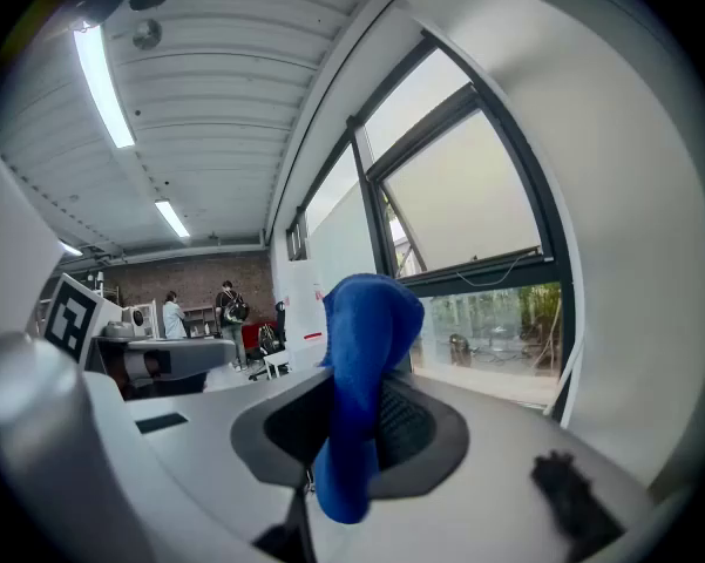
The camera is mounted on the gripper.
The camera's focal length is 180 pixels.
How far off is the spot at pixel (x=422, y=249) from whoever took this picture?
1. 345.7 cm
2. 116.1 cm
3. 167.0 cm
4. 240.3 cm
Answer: 2
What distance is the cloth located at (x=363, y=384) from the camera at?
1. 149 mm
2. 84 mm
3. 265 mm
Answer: 2
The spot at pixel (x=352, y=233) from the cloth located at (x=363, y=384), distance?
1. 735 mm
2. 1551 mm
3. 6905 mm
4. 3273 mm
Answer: 2
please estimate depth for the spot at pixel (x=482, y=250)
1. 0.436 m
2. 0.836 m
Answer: 2
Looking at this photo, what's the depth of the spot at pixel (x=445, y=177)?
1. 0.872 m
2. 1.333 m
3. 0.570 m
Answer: 1
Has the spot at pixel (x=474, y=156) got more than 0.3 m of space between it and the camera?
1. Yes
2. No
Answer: 1
